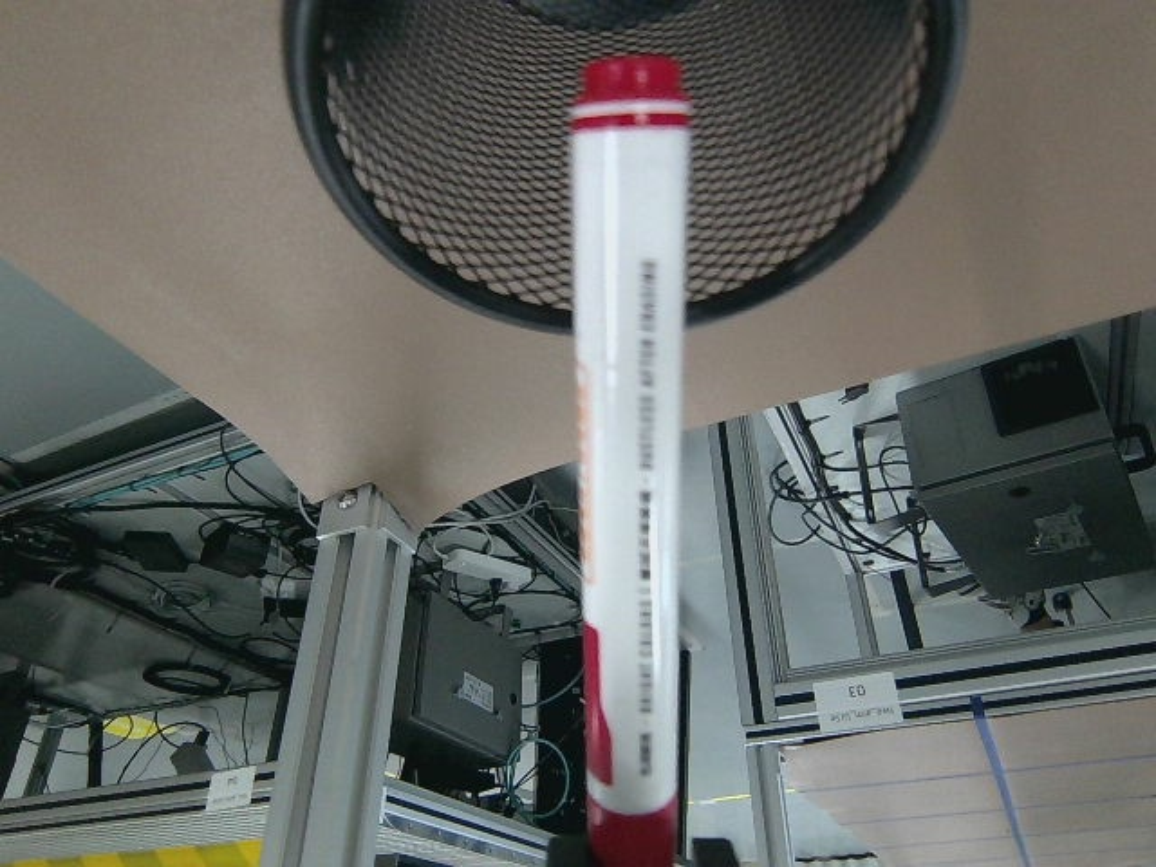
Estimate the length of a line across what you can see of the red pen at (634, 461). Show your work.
Physical span ≈ 1.3 cm
Edges: (578, 461), (680, 461)
Span in pixels = 680 - 578 = 102 px
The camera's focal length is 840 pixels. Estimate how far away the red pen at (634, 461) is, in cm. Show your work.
Depth = focal length × physical span / span in pixels = 840 × 1.3 / 102 = 10.7 cm
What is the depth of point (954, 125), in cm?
23.9
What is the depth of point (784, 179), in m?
0.152
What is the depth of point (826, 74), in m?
0.148
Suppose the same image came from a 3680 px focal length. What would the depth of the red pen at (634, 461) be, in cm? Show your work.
Depth = focal length × physical span / span in pixels = 3680 × 1.3 / 102 = 46.9 cm
